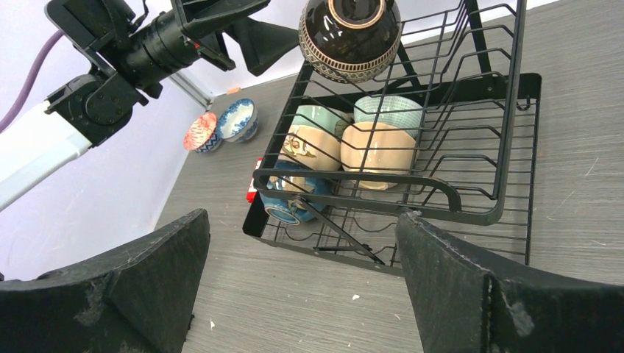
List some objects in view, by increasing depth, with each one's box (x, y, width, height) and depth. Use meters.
1. dark brown bowl: [299, 0, 103, 83], 0.306 m
2. beige bowl: [341, 122, 75, 68], 0.445 m
3. black dish rack: [243, 0, 299, 275], 0.447 m
4. light green bowl: [354, 96, 68, 43], 0.454 m
5. blue patterned bowl: [260, 160, 71, 65], 0.474 m
6. beige bowl: [278, 125, 63, 46], 0.490 m
7. light green bowl: [291, 105, 61, 33], 0.517 m
8. blue patterned bowl: [216, 99, 42, 44], 0.799 m
9. blue patterned bowl: [194, 134, 28, 19], 0.803 m
10. orange patterned bowl: [183, 112, 39, 41], 0.806 m

